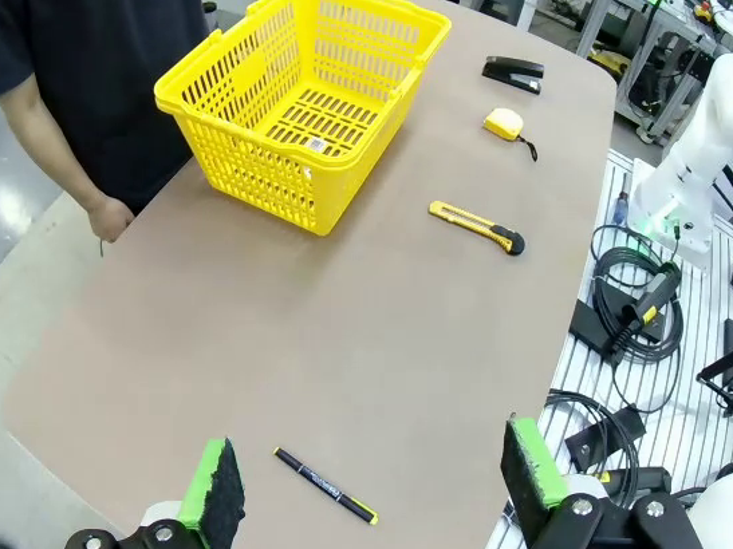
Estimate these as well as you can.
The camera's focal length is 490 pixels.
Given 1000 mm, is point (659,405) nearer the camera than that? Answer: yes
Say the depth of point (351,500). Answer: 47.4 cm
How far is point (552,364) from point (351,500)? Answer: 30.2 cm
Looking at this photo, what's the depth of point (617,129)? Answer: 226.9 cm
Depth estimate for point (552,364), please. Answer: 58.4 cm
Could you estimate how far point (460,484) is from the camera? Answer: 50.0 cm
